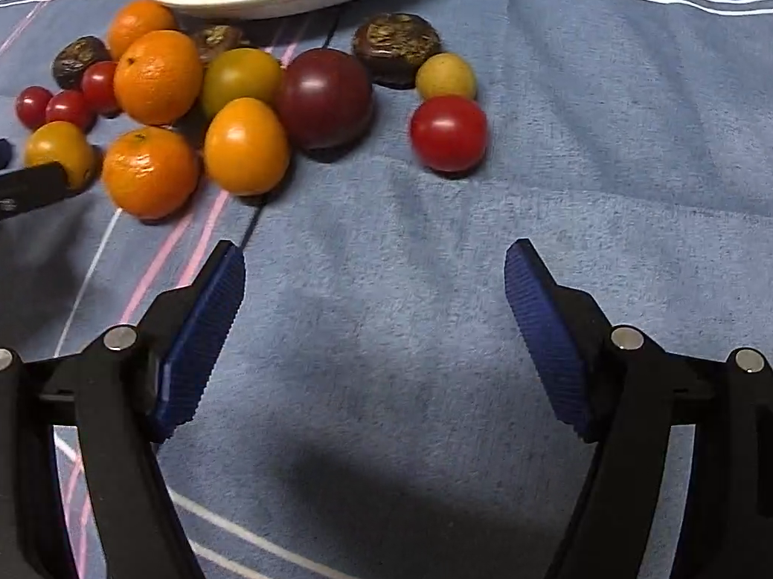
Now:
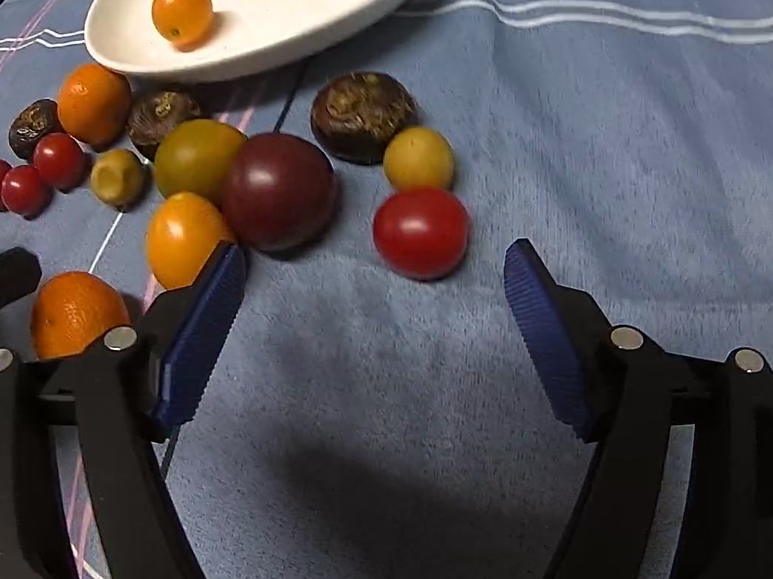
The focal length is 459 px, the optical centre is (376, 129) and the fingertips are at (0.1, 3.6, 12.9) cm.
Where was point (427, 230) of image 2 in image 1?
[455, 127]
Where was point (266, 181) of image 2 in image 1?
[318, 87]
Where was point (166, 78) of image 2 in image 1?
[216, 14]
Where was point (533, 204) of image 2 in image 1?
[540, 122]
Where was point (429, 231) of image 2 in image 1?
[457, 128]
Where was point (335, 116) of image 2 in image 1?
[374, 44]
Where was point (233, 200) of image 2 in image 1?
[287, 104]
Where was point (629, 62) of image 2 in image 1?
[624, 21]
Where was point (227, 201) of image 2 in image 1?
[280, 106]
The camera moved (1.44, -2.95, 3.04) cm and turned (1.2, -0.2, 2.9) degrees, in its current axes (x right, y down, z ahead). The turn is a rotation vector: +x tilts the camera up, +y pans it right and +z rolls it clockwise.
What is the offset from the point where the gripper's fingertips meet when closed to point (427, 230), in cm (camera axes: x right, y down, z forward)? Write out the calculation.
In image 1: (455, 127)
Lens distortion: small
Without the rotation = (455, 127) rotated by (-1.2, 0.2, -2.9) degrees = (457, 133)
Parallax in y = 133 - 230 = -97 px
Pixels from centre = 133 - 129 = 4 px
Depth = (focal length · move down - pixels from centre · move ahead) / parallax = (459 · (-2.95) - 4 · 3.04) / (-97) = (-1354.05 - 12.16) / (-97) = -1366.21 / (-97) = 14.1 cm
Right of the camera = (x - centre x) · depth / focal length = (427 - 376) · 14.1 / 459 = 1.6 cm
Down from the camera = (y - centre y) · depth / focal length = (230 - 129) · 14.1 / 459 = 3.1 cm
From the fingertips = (right, down, depth) - fingertips = (1.6, 3.1, 14.1) - (0.1, 3.6, 12.9) = (1.5, -0.5, 1.2) cm
Between the fingers? maybe
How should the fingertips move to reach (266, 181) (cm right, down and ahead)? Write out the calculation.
In image 1: (318, 87)
Lens distortion: small
Without the rotation = (318, 87) rotated by (-1.2, 0.2, -2.9) degrees = (318, 100)
Parallax in y = 100 - 181 = -81 px
Pixels from centre = 100 - 129 = -29 px
Depth = (focal length · move down - pixels from centre · move ahead) / parallax = (459 · (-2.95) - (-29) · 3.04) / (-81) = (-1354.05 - (-88.16)) / (-81) = -1265.89 / (-81) = 15.6 cm
Right of the camera = (x - centre x) · depth / focal length = (266 - 376) · 15.6 / 459 = -3.7 cm
Down from the camera = (y - centre y) · depth / focal length = (181 - 129) · 15.6 / 459 = 1.8 cm
From the fingertips = (right, down, depth) - fingertips = (-3.7, 1.8, 15.6) - (0.1, 3.6, 12.9) = (-3.8, -1.8, 2.7) cm
Between the fingers? no
